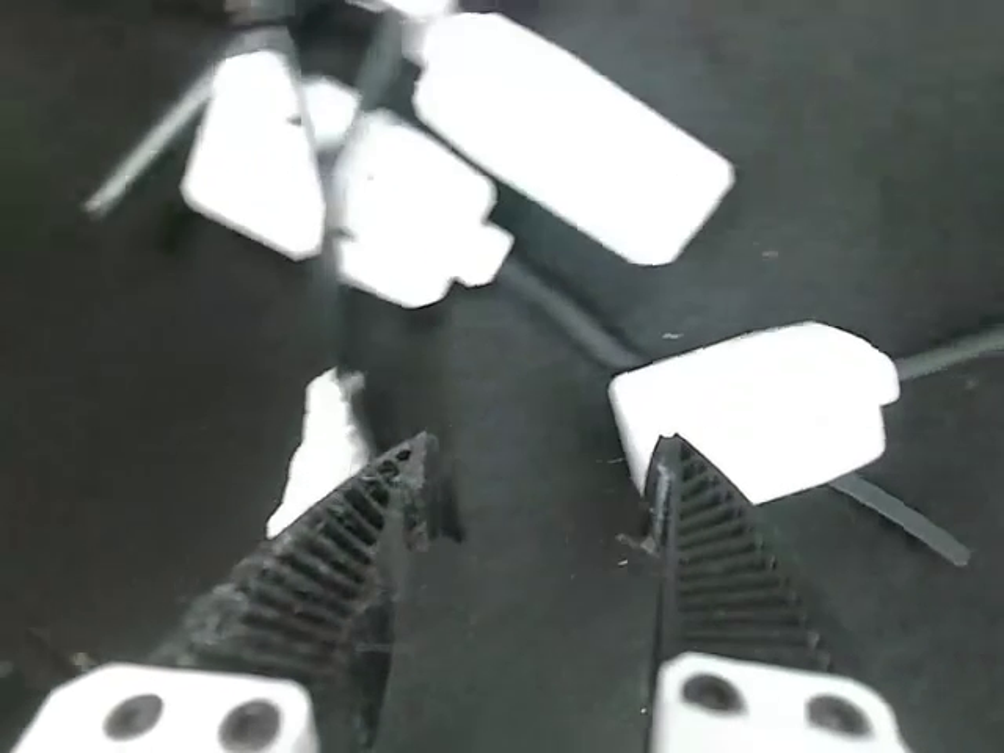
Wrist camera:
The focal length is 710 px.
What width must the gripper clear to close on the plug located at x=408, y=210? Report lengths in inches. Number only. 1.3
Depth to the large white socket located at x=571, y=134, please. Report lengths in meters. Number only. 0.123
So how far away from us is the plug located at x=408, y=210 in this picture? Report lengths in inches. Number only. 5.2
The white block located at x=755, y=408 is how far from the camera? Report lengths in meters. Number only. 0.141
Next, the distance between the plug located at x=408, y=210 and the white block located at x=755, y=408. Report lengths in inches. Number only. 3.0
